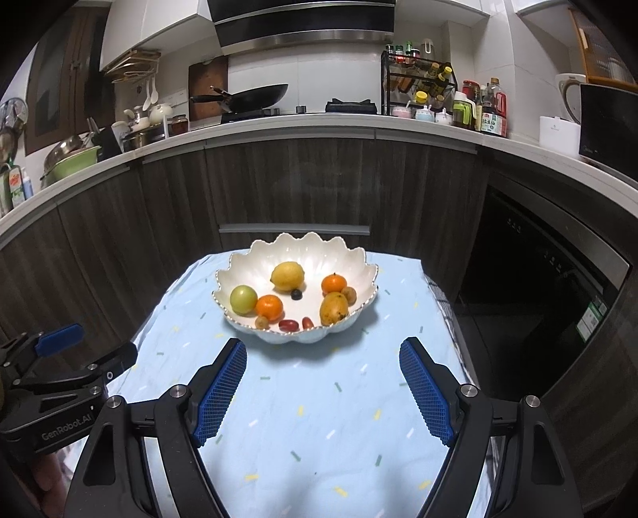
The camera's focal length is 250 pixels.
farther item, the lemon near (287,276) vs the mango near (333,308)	lemon
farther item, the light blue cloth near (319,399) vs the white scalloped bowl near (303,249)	white scalloped bowl
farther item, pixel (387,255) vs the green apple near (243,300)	pixel (387,255)
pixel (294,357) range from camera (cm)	35
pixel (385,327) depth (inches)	15
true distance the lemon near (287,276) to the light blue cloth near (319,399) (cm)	22
